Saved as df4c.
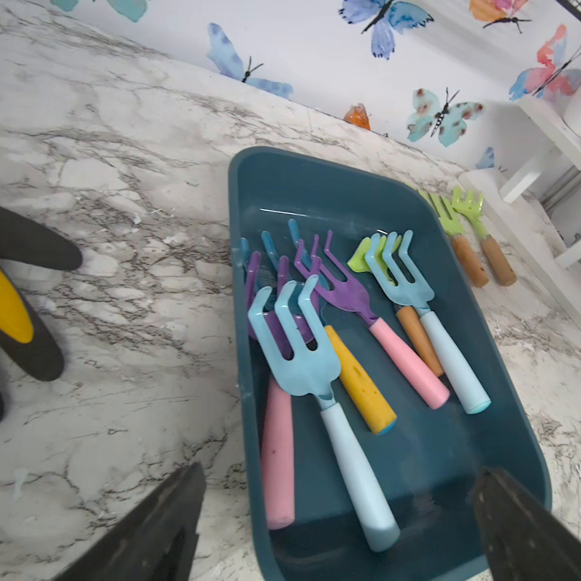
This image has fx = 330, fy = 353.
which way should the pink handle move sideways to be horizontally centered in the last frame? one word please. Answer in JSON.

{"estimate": "left"}

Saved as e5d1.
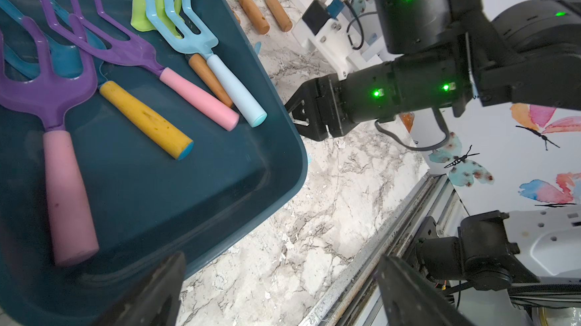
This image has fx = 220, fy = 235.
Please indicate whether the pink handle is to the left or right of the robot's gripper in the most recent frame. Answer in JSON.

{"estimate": "left"}

